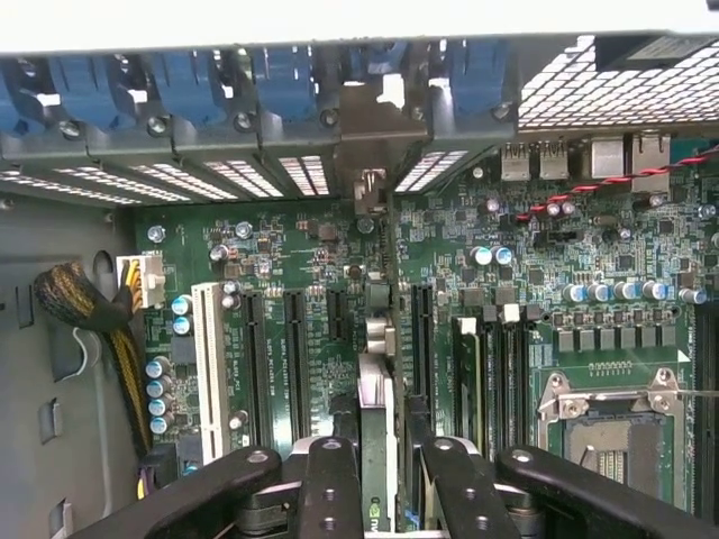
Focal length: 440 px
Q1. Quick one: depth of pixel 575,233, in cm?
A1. Its depth is about 21.0 cm.

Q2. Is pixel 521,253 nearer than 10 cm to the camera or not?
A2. No.

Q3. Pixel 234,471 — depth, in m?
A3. Pixel 234,471 sits about 0.096 m away.

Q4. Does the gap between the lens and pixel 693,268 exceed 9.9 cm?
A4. Yes.

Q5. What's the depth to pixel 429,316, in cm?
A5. 21.3 cm or so.

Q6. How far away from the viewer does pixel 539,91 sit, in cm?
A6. That's 13.2 cm.

